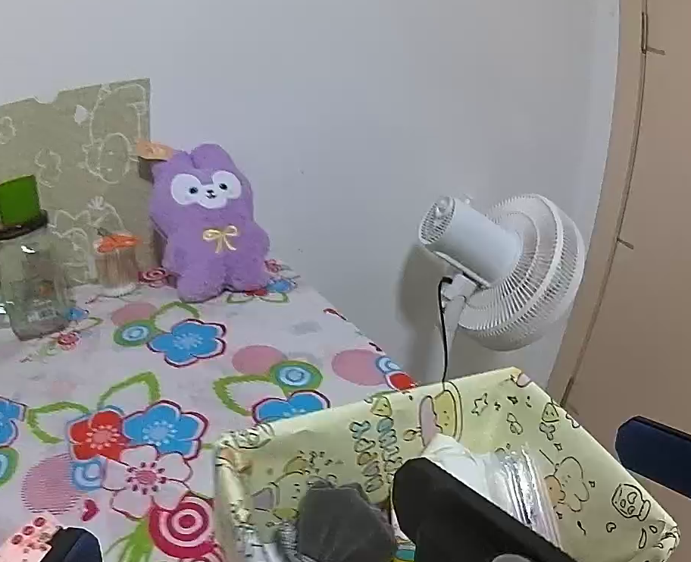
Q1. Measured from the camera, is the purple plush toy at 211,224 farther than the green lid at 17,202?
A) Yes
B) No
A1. A) Yes

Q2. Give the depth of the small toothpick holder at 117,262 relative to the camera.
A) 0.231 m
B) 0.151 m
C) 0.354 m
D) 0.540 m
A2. D) 0.540 m

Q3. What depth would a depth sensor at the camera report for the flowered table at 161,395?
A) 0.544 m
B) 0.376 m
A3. B) 0.376 m

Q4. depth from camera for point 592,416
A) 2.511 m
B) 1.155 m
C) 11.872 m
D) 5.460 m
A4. B) 1.155 m

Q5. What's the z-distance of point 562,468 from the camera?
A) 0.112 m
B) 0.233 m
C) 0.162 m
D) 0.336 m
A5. B) 0.233 m

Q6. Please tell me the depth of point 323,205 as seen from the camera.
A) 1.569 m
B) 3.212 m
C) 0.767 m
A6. C) 0.767 m

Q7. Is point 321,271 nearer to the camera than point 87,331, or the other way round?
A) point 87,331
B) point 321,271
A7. A) point 87,331

